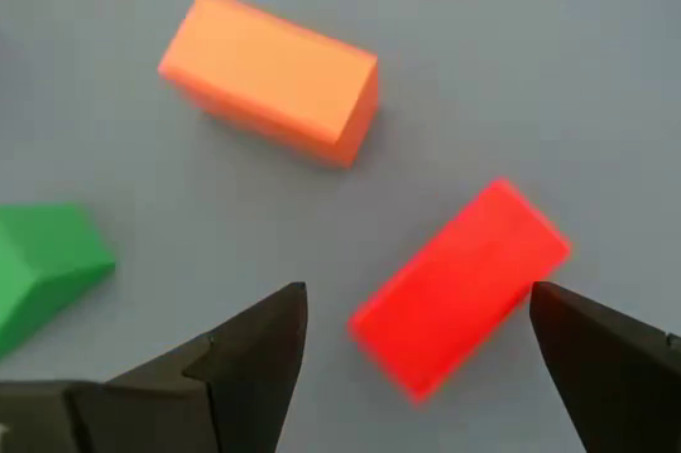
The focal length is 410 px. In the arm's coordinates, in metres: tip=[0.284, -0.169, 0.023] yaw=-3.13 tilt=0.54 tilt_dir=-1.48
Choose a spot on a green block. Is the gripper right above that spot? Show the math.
Green block: at (42, 255)
Where the gripper would land: (417, 298)
Gap right in the image ≈ -0.116 m
Gap up in the image ≈ 0.012 m
Image right, in the arm's axes = (cos(yaw), sin(yaw)) = (cos(-3.13), sin(-3.13)) = (-1.000, -0.012)
Image up, in the arm's axes = (-sin(yaw), cos(yaw)) = (0.012, -1.000)
Move = gap right × image right + gap up × image up = -0.116 × (-1.000, -0.012) + 0.012 × (0.012, -1.000) = (0.116, -0.011) m
New position = tip + move = (0.284, -0.169) + (0.116, -0.011) = (0.400, -0.180) m
Distance to move = √(0.116² + (-0.011)²) = 0.117 m
Lined up (within 0.02 m)? 0.117 ≥ 0.02, so no
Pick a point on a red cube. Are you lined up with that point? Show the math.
Red cube: at (435, 312)
Where the gripper would land: (417, 298)
Gap right in the image ≈ 0.004 m
Gap up in the image ≈ -0.003 m
Image right, in the arm's axes = (cos(yaw), sin(yaw)) = (cos(-3.13), sin(-3.13)) = (-1.000, -0.012)
Image up, in the arm's axes = (-sin(yaw), cos(yaw)) = (0.012, -1.000)
Move = gap right × image right + gap up × image up = 0.004 × (-1.000, -0.012) + (-0.003) × (0.012, -1.000) = (-0.004, 0.003) m
New position = tip + move = (0.284, -0.169) + (-0.004, 0.003) = (0.280, -0.166) m
Distance to move = √((-0.004)² + 0.003²) = 0.005 m
Lined up (within 0.02 m)? 0.005 < 0.02, so yes
